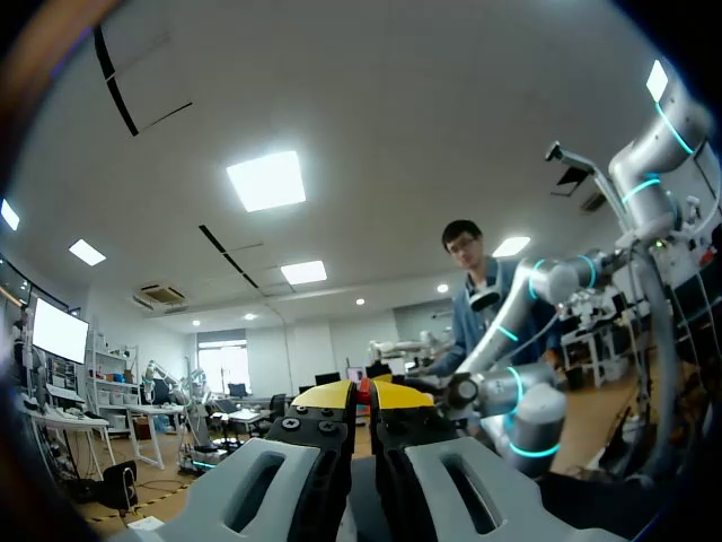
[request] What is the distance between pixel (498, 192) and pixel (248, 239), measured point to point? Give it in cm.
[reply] Roughly 298.5 centimeters.
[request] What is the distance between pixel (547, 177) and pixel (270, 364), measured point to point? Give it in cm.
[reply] Roughly 603.3 centimeters.
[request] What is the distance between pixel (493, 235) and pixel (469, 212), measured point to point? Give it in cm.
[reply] Roughly 98.2 centimeters.
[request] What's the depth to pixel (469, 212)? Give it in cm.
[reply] Looks like 279.4 centimeters.
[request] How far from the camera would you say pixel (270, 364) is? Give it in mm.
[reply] About 4767 millimeters.
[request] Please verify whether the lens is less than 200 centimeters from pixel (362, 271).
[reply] no
